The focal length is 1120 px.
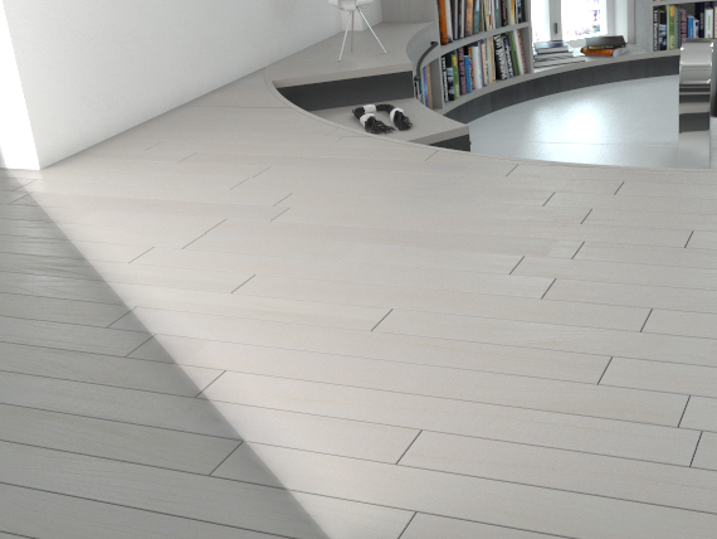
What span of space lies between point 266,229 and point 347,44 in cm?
287

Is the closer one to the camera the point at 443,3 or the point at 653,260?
the point at 653,260

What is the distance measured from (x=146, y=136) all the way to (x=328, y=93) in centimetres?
114

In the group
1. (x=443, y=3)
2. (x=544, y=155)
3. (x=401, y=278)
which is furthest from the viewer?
(x=443, y=3)

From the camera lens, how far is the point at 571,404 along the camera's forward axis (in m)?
2.23

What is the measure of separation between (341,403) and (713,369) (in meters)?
0.78

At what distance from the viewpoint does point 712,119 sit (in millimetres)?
5387

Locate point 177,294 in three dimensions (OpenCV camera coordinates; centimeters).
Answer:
(-48, 7, 301)

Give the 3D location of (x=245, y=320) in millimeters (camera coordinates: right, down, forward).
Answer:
(-280, 127, 2799)

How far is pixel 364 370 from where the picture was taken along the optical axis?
2.47m

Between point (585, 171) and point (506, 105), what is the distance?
369 cm

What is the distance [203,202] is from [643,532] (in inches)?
88.7

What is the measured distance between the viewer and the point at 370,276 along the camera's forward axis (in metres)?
2.98

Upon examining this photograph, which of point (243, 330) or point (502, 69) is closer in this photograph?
point (243, 330)

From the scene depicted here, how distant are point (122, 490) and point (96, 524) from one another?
4.3 inches

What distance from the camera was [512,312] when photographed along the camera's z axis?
267 cm

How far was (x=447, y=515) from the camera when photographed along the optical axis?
1930 mm

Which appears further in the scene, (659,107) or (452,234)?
(659,107)

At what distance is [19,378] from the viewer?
8.64ft

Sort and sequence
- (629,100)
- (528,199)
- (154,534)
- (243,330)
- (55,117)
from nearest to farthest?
(154,534) → (243,330) → (528,199) → (55,117) → (629,100)

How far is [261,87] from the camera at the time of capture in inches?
208

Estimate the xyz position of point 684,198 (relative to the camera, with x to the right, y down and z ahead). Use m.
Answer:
(0.97, -0.21, 3.28)

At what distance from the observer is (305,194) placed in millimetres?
3695
